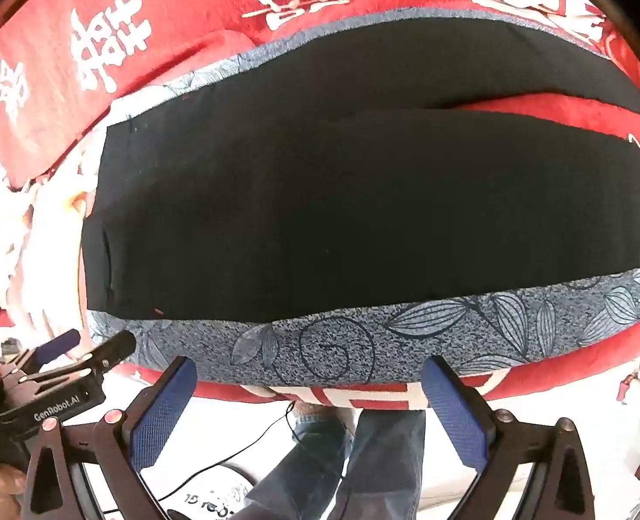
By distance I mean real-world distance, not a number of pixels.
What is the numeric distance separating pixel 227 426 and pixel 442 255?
0.83 m

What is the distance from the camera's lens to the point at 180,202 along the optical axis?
215mm

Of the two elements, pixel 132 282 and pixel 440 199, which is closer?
pixel 440 199

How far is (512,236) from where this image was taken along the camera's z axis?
14.4 centimetres

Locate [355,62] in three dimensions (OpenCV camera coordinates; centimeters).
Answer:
(3.2, -16.9, 18.0)

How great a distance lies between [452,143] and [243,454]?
3.095 feet

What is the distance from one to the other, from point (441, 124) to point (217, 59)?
0.949 feet

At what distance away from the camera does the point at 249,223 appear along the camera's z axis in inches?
7.71

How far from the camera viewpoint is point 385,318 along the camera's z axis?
172 millimetres

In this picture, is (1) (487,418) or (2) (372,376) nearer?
(1) (487,418)

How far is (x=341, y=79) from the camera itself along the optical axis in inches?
7.31

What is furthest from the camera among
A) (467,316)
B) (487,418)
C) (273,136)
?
(273,136)

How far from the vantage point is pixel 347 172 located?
0.18m

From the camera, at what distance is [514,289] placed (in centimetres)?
14.3

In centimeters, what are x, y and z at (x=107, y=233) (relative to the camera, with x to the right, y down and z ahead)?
(-24.8, -3.7, 24.1)

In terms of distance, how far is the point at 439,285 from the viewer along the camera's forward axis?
160 mm

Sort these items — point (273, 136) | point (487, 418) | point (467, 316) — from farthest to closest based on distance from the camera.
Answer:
1. point (273, 136)
2. point (467, 316)
3. point (487, 418)

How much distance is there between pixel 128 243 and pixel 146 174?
78 mm

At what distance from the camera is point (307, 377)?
0.629 feet

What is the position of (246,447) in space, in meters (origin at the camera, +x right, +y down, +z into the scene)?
(-0.231, 0.591, 0.672)

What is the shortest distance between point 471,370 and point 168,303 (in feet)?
0.86

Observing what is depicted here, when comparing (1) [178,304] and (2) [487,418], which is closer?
(2) [487,418]
